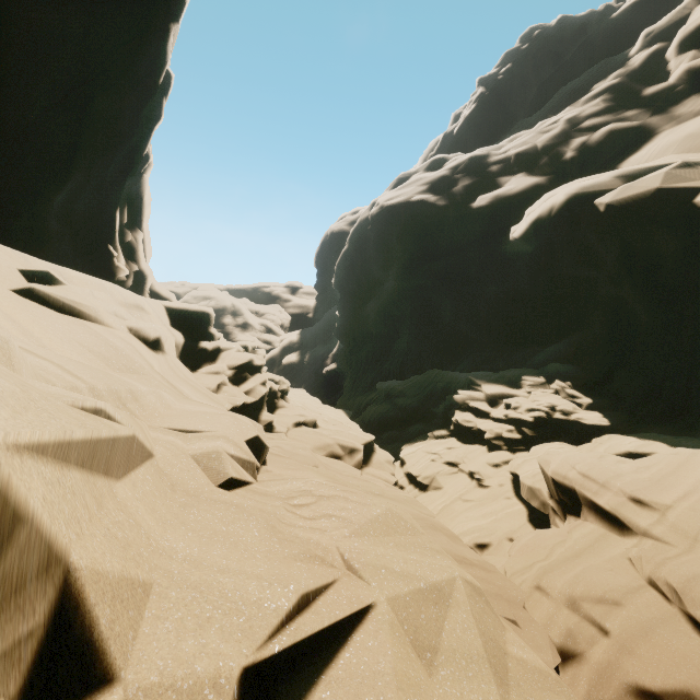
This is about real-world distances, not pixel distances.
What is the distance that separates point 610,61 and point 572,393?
4522 cm

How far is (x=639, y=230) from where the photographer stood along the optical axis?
18203 mm

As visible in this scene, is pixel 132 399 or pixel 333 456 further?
pixel 333 456

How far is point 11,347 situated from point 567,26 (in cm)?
7895

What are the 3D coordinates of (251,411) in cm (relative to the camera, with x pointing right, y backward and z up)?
(-274, -970, -171)

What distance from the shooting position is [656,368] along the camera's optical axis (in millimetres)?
17422

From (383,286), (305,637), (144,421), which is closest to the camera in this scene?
(305,637)

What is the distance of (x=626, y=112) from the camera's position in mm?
31984

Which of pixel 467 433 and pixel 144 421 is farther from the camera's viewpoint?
pixel 467 433

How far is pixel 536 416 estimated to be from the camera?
57.6 feet

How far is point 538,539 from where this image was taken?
10.1 metres

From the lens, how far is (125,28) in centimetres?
1312

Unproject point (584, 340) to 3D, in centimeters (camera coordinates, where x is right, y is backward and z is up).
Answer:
(1437, -2144, 57)

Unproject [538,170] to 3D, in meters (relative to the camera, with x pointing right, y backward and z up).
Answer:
(18.16, -33.69, 17.32)

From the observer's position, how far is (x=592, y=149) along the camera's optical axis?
103 ft

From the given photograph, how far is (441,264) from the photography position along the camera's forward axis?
115 feet

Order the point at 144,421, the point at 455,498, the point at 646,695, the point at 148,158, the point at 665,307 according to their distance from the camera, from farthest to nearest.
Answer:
the point at 148,158
the point at 665,307
the point at 455,498
the point at 646,695
the point at 144,421

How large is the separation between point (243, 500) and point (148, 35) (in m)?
19.0

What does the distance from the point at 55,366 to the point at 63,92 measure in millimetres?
16629

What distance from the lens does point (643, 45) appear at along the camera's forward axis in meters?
35.7

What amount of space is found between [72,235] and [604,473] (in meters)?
25.1

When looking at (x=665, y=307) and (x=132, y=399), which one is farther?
(x=665, y=307)

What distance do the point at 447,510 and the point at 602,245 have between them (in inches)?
688
